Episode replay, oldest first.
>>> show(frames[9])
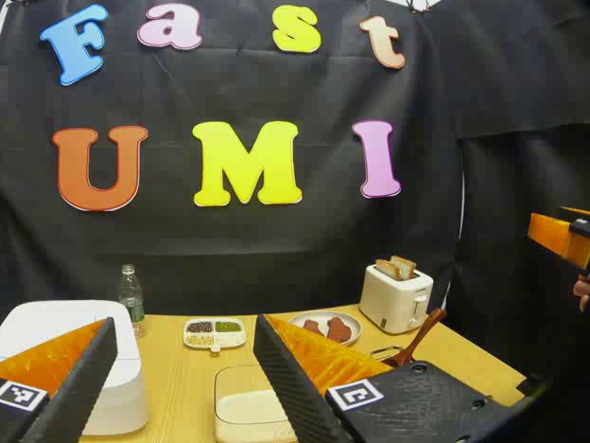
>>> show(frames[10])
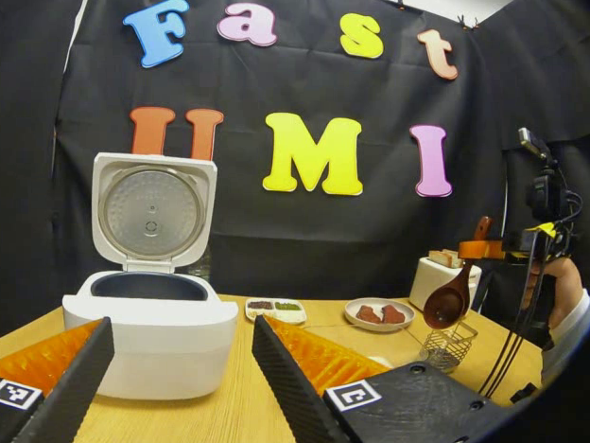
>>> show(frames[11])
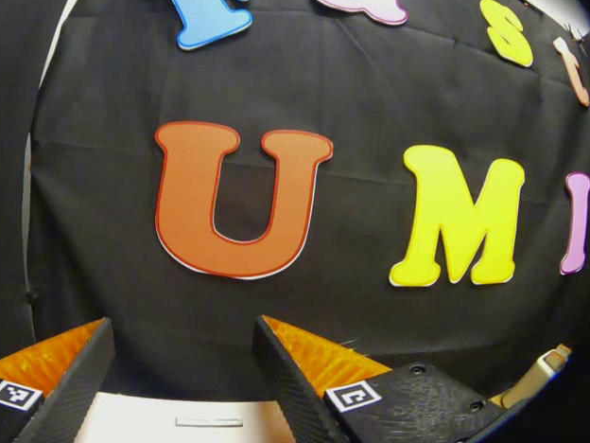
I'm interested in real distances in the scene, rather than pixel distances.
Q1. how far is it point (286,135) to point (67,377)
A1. about 48.9 cm

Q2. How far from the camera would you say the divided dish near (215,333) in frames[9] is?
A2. about 67.7 cm

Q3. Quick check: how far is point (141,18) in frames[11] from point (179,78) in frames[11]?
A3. about 22.1 cm

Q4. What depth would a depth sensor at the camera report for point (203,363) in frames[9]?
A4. about 56.0 cm

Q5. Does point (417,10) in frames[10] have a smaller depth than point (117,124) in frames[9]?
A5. no

